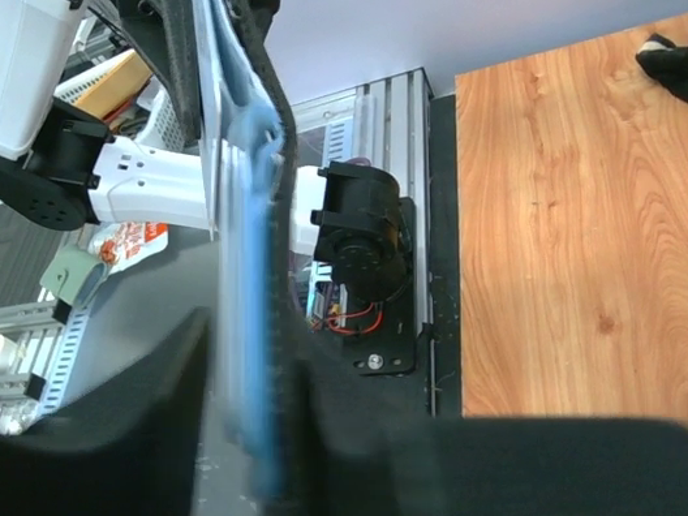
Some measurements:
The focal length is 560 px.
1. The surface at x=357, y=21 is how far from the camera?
Around 68.2 cm.
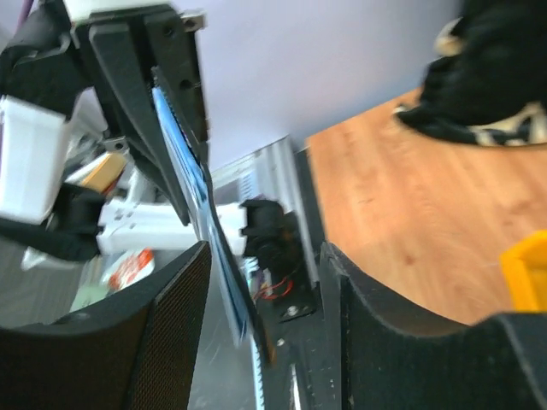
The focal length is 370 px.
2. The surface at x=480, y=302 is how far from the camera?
Around 46.4 cm.
